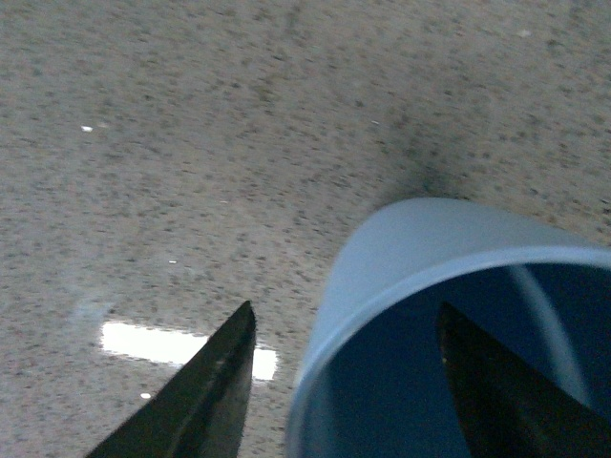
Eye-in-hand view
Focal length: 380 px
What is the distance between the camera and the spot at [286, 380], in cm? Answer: Depth: 18.3 cm.
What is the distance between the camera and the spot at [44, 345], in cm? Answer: Depth: 20.2 cm.
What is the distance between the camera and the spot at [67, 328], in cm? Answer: Depth: 19.8 cm.
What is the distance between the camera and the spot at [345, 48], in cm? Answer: Depth: 15.6 cm.
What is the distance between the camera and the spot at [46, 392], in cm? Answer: Depth: 20.7 cm.
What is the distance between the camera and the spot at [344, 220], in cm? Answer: Depth: 16.7 cm.
